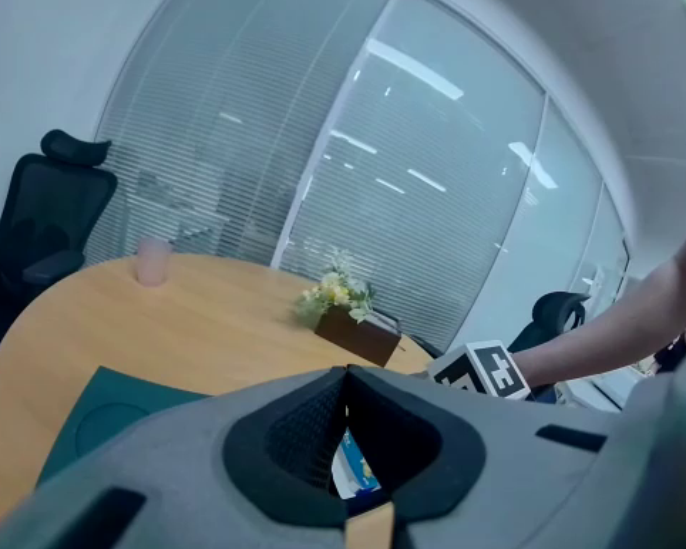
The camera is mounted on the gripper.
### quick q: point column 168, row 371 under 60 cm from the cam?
Yep

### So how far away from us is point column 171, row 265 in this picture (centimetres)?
50.7 cm

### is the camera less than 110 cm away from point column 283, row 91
Yep

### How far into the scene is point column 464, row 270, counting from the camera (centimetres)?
106.2 cm

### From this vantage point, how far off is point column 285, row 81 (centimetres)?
66.2 cm

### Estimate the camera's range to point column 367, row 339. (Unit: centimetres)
51.3 cm

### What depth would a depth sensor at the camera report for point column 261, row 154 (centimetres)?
74.3 cm

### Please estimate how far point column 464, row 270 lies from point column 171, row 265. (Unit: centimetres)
125.6 cm

